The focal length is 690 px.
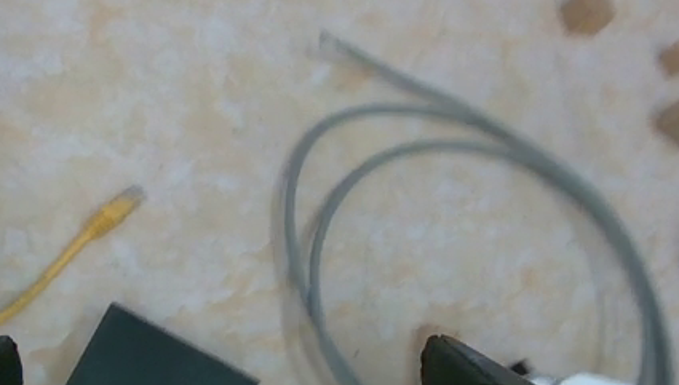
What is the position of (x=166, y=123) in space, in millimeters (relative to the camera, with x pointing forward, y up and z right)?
(474, 48, -120)

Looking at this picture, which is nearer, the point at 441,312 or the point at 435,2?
the point at 441,312

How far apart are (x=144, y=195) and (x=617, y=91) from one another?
1.505 feet

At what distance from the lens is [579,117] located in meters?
0.654

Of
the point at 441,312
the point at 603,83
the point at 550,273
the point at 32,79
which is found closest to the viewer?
the point at 32,79

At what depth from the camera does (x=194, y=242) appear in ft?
1.465

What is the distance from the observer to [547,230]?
22.97 inches

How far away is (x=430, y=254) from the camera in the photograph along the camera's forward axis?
1.720 ft

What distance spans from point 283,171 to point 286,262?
0.069 m

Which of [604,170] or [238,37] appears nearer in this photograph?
[238,37]

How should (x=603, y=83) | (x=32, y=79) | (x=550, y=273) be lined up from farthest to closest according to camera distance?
1. (x=603, y=83)
2. (x=550, y=273)
3. (x=32, y=79)

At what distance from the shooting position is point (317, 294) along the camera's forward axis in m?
0.470

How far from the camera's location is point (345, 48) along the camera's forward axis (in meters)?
0.572

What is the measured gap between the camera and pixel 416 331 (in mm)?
492

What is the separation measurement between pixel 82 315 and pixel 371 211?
0.732 feet

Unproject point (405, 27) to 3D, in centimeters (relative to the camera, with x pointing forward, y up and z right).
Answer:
(60.9, 13.5, 5.1)

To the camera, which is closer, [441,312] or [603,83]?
[441,312]

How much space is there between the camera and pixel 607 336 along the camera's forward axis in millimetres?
565

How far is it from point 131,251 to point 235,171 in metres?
0.097

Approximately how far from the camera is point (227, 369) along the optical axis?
0.396m

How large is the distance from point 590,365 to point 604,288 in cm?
6.8

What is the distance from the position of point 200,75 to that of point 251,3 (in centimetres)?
8.4

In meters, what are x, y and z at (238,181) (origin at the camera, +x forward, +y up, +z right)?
(0.480, 0.008, -0.071)
